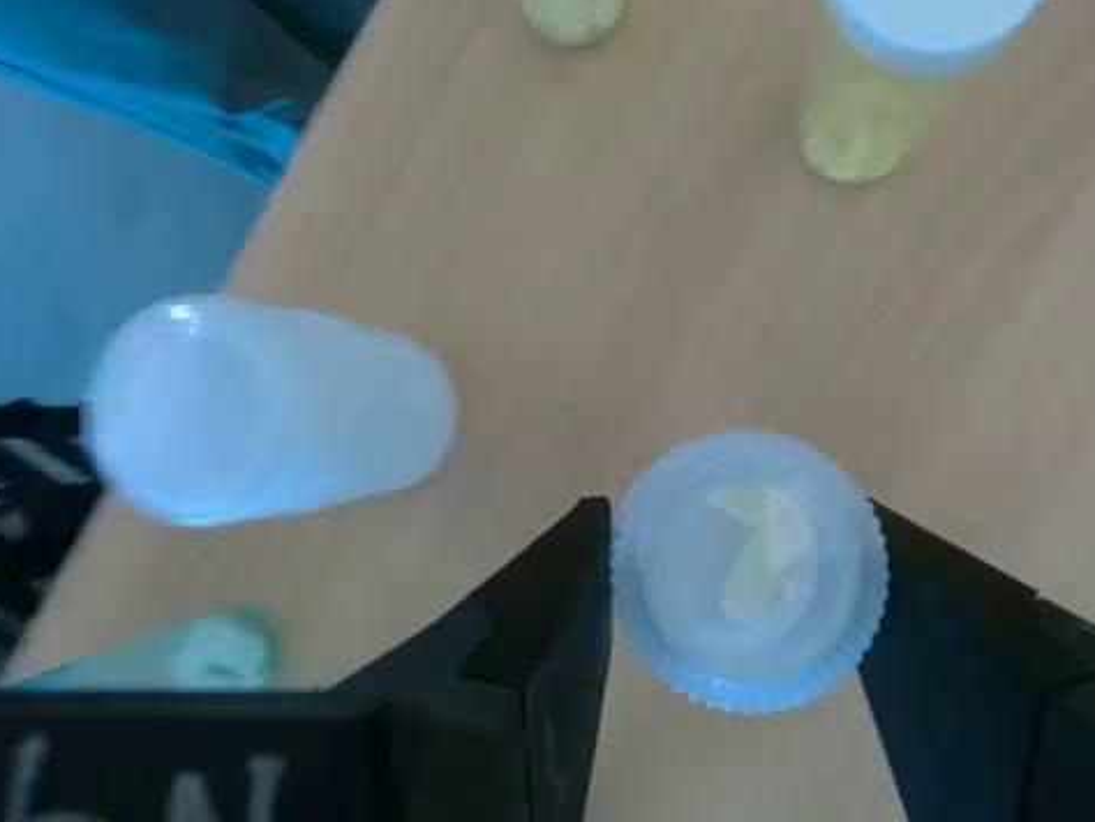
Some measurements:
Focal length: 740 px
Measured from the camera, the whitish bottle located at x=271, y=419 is 10.0 centimeters away.
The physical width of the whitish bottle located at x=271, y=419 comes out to 3.0 centimeters.
